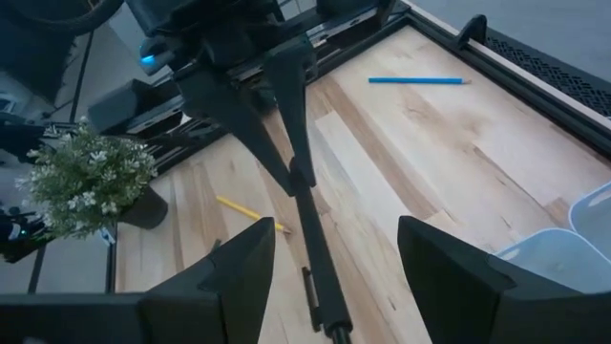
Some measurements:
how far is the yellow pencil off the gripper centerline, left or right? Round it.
Left by 12 centimeters
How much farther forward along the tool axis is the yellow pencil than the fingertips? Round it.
Approximately 37 centimeters
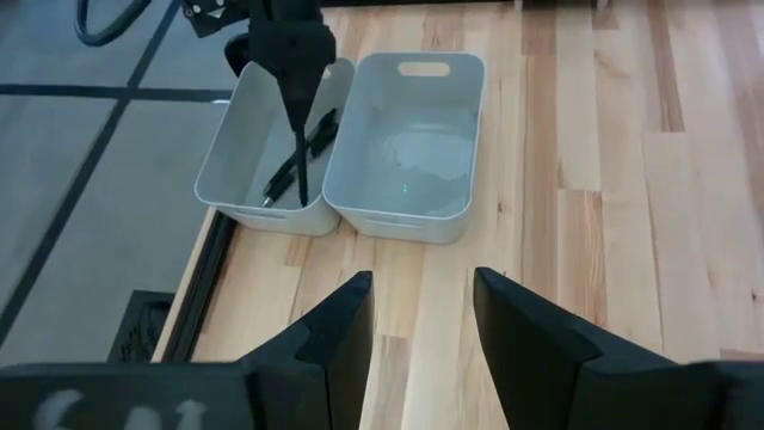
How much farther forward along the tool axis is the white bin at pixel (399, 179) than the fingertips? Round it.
Approximately 34 centimeters
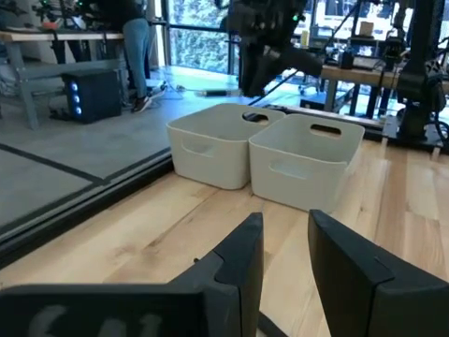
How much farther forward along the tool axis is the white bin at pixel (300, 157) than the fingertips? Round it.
Approximately 27 centimeters
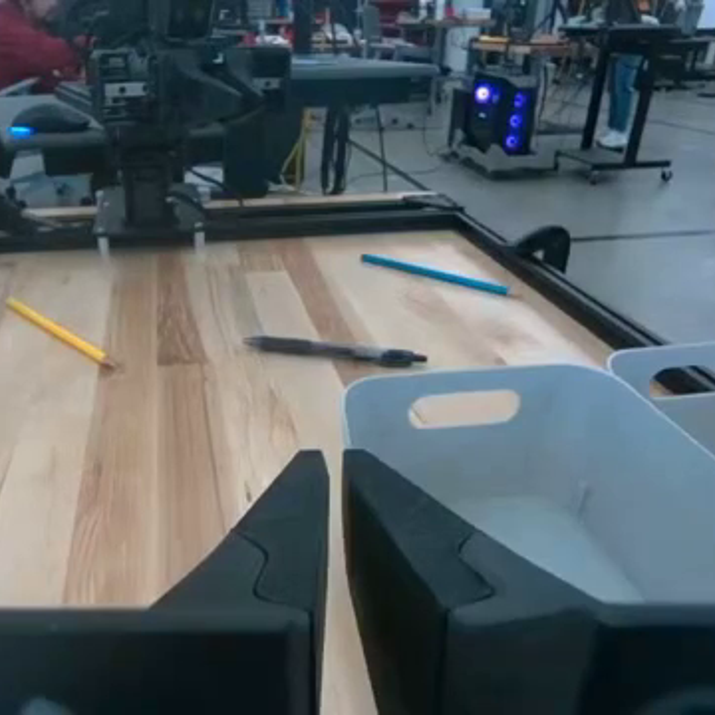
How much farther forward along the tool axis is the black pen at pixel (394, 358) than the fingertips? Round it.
Approximately 36 centimeters
